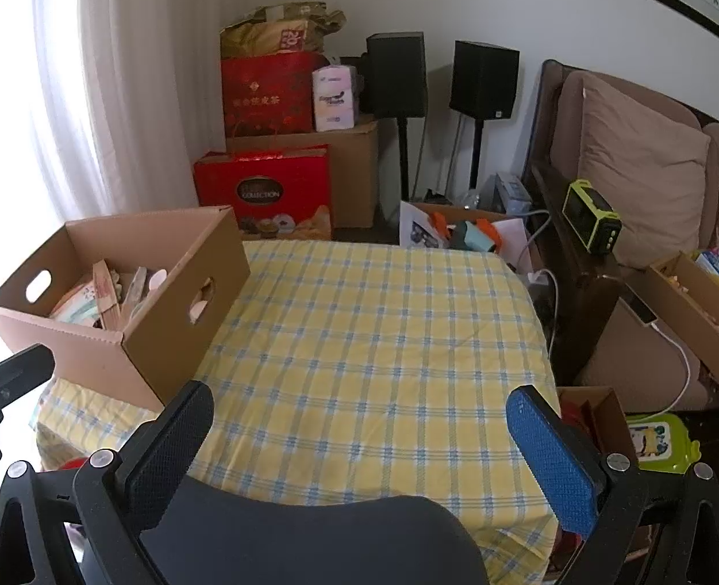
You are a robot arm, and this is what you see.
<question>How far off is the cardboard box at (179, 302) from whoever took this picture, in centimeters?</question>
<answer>~31.9 cm.</answer>
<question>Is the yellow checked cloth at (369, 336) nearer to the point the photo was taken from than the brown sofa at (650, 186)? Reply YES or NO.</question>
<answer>YES.</answer>
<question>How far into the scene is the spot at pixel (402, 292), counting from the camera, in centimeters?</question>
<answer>~45.9 cm.</answer>
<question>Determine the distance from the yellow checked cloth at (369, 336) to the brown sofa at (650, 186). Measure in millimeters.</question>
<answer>~924 mm.</answer>
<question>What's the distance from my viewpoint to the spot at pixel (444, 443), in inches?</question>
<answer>~11.6 in.</answer>
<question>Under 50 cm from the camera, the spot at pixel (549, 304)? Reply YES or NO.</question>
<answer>NO.</answer>
